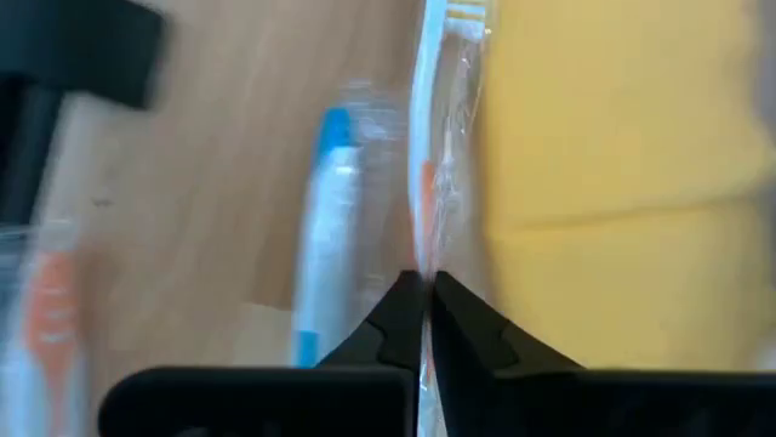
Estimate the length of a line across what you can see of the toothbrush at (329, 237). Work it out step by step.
Real size ≈ 1.4 cm
Endpoints: (302, 236), (355, 239)
Apparent size = √((355 - 302)² + (239 - 236)²) = 53 px
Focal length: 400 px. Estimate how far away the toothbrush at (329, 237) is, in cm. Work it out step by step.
Distance from the camera = focal length · real size / apparent size = 400 · 1.4 / 53 = 10.6 cm
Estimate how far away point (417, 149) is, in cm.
11.4
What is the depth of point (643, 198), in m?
0.125
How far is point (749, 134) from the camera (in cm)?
13.0
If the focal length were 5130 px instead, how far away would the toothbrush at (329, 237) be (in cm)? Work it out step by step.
Distance from the camera = focal length · real size / apparent size = 5130 · 1.4 / 53 = 135.5 cm
